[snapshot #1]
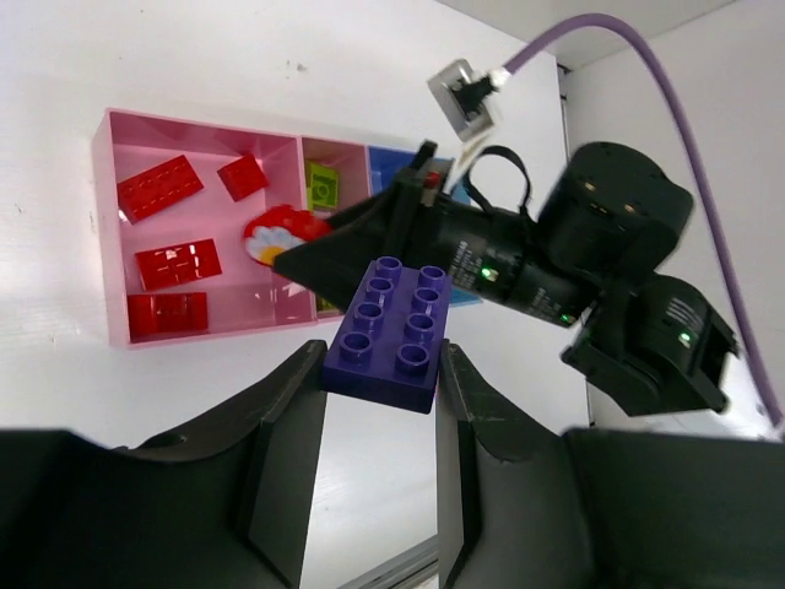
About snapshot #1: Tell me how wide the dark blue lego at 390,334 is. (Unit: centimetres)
3.1 cm
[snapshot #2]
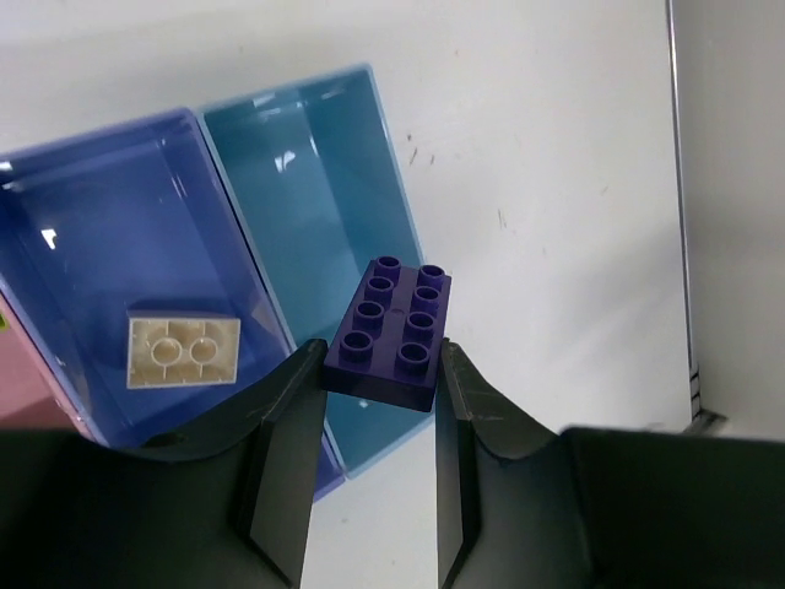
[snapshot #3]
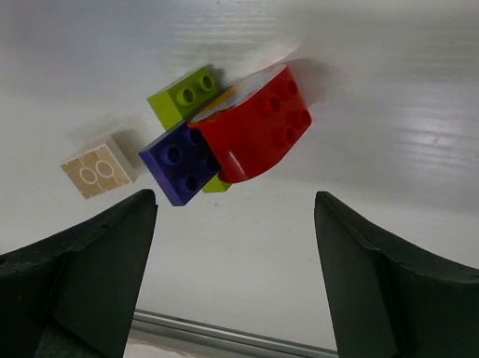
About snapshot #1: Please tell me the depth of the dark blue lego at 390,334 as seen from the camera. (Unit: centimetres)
14.6 cm
